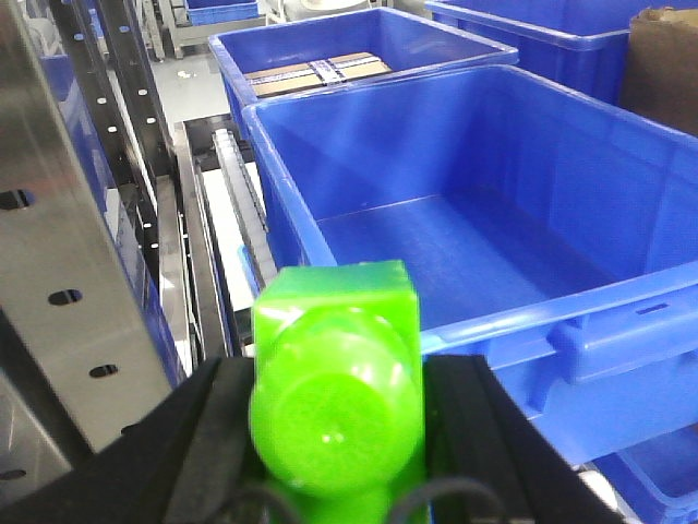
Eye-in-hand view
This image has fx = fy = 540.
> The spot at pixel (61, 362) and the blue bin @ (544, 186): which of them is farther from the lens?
The blue bin @ (544, 186) is deeper.
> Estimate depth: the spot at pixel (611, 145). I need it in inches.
19.2 inches or so.
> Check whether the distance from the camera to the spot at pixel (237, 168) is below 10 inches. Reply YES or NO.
NO
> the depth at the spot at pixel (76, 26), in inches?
It's 27.0 inches away.
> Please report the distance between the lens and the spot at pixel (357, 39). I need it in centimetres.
About 108.6 centimetres from the camera.
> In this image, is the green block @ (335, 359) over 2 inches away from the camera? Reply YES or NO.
YES
